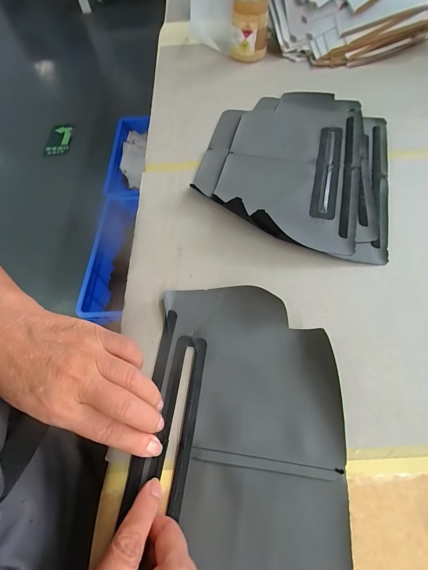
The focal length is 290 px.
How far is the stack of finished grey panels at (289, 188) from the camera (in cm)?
39.2
